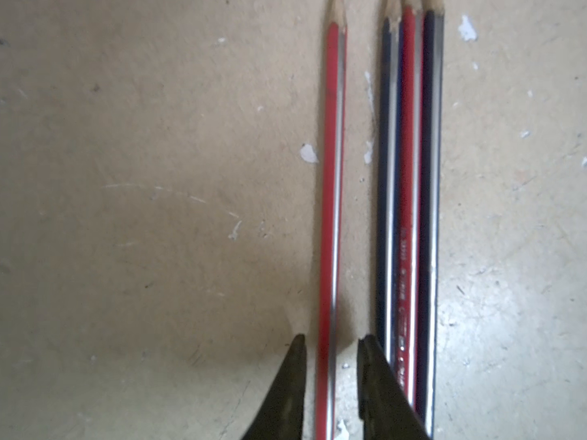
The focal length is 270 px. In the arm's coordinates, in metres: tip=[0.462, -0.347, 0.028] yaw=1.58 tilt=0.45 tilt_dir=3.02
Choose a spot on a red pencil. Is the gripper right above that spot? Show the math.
Red pencil: pixel (337, 29)
Spot straight below the gripper: (332, 341)
Error right in the picture ~ 0.001 m
Error up in the picture ~ 0.106 m
Picture right, in the arm's axes = (cos(yaw), sin(yaw)) = (cos(1.58), sin(1.58)) = (-0.009, 1.000)
Picture up, in the arm's axes = (-sin(yaw), cos(yaw)) = (-1.000, -0.009)
Move = error right * picture right + error up * picture up = 0.001 * (-0.009, 1.000) + 0.106 * (-1.000, -0.009) = (-0.106, 0.000) m
Goal = tip + move = (0.462, -0.347) + (-0.106, 0.000) = (0.356, -0.347) m
Length of the move = sqrt((-0.106)**2 + 0.000**2) = 0.106 m
Lined up (within 0.02 m)? 0.106 >= 0.02, so no
